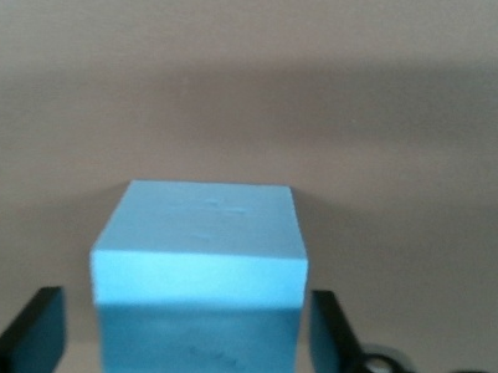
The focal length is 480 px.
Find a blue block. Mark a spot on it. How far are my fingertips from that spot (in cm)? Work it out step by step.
Where the fingertips would meet: at (191, 306), depth ≈ 16.4 cm
Blue block: at (196, 260), depth ≈ 13.4 cm
Ahead = object depth - fingertip depth = 13.4 - 16.4 = -3.0 cm
Right of the fingertips ≈ 0.4 cm
Down from the fingertips ≈ -2.4 cm
Distance = √(ahead² + right² + down²) = √((-3.0)² + 0.4² + (-2.4)²) = 3.9 cm
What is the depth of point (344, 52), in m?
0.176
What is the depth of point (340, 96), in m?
0.179
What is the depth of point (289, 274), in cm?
13.5
